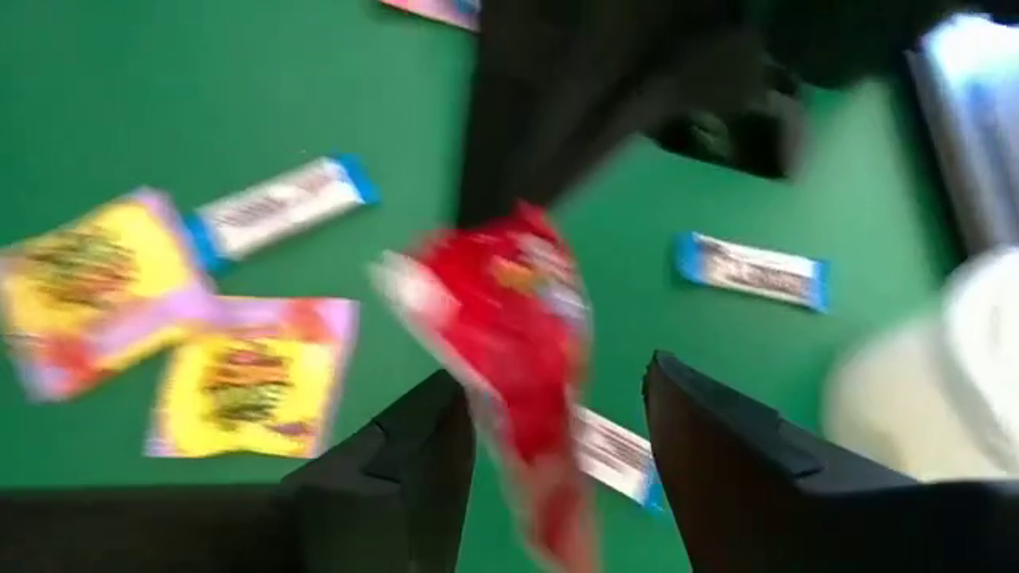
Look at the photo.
Before I go further, how long is the slim white-and-blue packet at (776, 276) in centimeters? Digits only.
=> 9.9
Camera-to-slim white-and-blue packet at (776, 276) range in centimeters? Digits only.
=> 30.9
